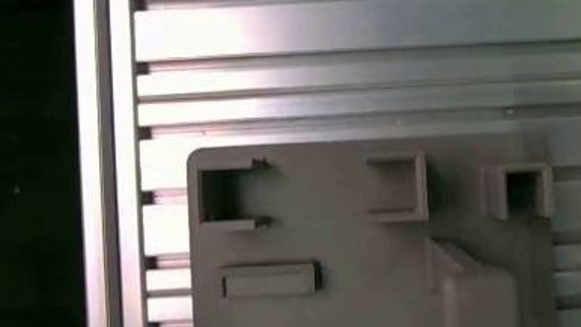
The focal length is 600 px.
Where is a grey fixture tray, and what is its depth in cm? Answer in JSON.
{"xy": [351, 234], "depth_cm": 35.8}
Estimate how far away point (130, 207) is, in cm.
36.4
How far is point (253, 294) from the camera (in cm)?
34.8
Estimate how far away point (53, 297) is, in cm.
115.0
